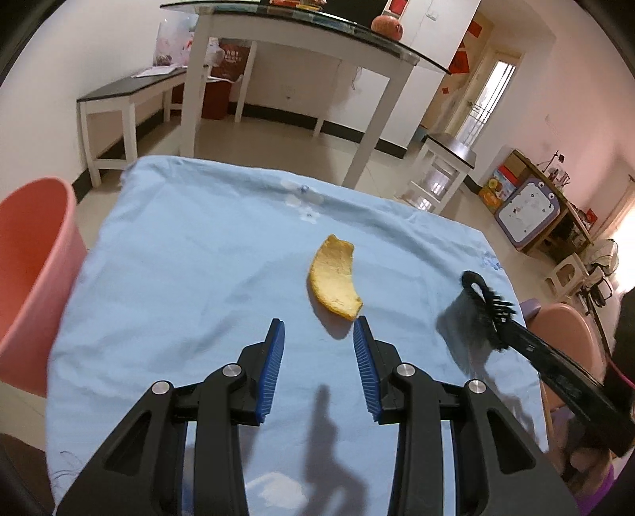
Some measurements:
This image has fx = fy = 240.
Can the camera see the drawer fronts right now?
no
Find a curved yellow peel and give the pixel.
(335, 278)
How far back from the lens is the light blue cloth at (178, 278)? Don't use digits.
sixteen centimetres
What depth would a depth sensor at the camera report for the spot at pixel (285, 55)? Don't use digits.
one hundred twenty-five centimetres
